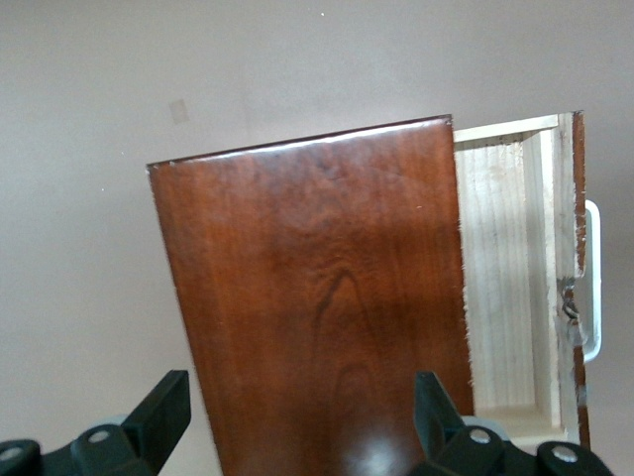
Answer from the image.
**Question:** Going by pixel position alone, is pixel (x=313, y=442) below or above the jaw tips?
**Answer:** Below.

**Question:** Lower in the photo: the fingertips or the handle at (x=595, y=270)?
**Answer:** The fingertips.

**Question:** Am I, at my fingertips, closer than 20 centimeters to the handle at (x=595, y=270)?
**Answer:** No.

